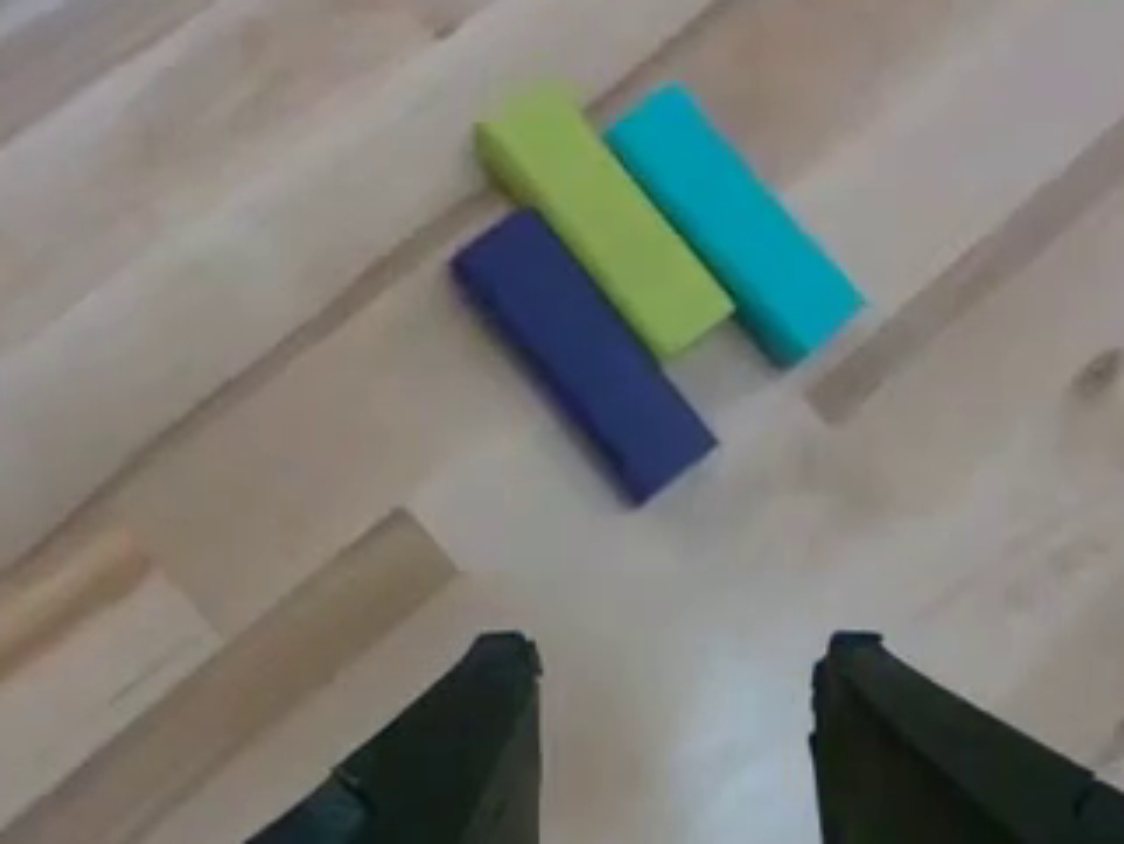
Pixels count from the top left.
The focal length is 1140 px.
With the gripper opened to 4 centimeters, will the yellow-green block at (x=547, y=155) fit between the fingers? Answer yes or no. Yes
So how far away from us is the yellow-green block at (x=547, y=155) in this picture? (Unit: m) Roughly 0.280 meters
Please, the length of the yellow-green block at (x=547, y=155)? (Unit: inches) Roughly 3.0 inches
